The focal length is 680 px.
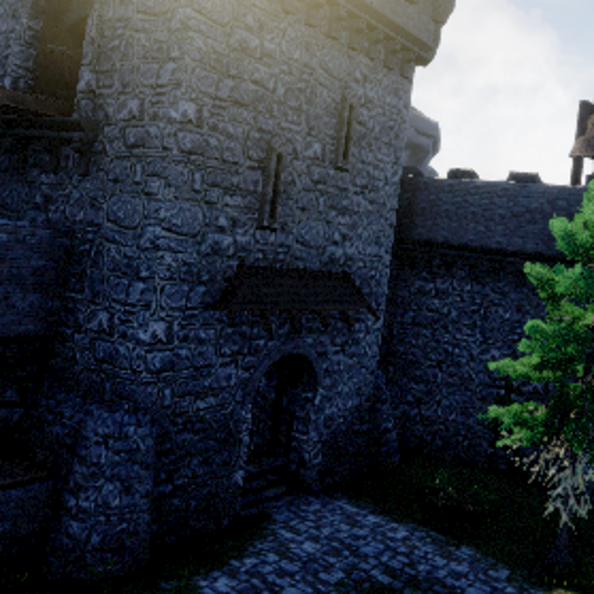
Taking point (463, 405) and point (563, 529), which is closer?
point (563, 529)

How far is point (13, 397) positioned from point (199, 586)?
6.60 metres

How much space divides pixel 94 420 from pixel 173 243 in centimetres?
409

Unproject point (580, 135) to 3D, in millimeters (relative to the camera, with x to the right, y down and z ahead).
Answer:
(10431, -5951, 23327)

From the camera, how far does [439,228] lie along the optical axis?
85.6 feet

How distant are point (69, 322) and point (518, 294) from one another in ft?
50.4

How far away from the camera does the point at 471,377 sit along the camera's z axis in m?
25.8

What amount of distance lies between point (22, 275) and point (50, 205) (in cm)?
230

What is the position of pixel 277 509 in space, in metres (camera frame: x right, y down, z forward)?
(-0.35, 5.55, 19.18)

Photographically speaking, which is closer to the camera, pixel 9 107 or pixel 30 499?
pixel 30 499

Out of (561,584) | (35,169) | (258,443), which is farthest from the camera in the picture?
(258,443)

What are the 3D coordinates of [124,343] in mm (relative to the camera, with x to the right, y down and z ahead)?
(-3704, 940, 16137)

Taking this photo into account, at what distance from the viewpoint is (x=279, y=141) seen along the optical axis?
17.7 meters

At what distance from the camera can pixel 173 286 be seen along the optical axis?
16017mm

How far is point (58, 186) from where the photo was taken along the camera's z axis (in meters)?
17.9

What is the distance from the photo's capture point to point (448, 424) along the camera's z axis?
26439 mm

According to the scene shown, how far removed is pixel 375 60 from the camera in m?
20.6

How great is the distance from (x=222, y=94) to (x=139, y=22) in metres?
2.57

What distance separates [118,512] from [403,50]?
15.6 metres

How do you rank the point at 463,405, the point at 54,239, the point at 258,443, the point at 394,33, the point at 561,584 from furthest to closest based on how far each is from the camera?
the point at 463,405, the point at 258,443, the point at 394,33, the point at 54,239, the point at 561,584

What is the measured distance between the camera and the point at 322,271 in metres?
20.1

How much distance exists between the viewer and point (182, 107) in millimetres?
15412

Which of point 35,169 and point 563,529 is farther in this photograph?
point 35,169
